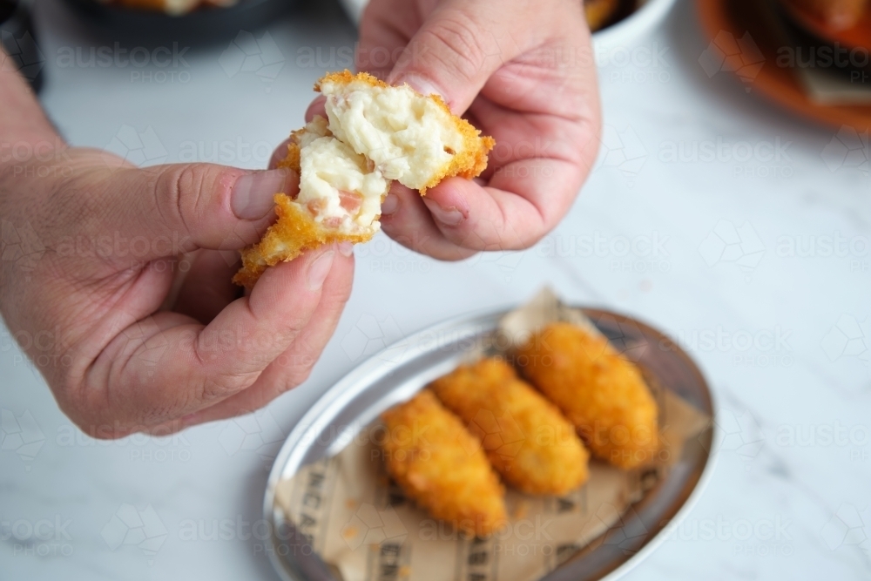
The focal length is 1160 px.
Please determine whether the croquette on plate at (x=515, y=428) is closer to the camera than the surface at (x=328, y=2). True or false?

True.

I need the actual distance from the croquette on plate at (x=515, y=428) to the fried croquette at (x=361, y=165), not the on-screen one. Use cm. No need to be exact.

roughly 15 cm

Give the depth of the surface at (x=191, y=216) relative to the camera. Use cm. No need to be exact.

Approximately 32 cm.

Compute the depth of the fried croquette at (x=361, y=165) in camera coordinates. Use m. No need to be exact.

The depth is 0.33 m.

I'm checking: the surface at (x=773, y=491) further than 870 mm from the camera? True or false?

False.

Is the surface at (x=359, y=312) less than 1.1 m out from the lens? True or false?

True.

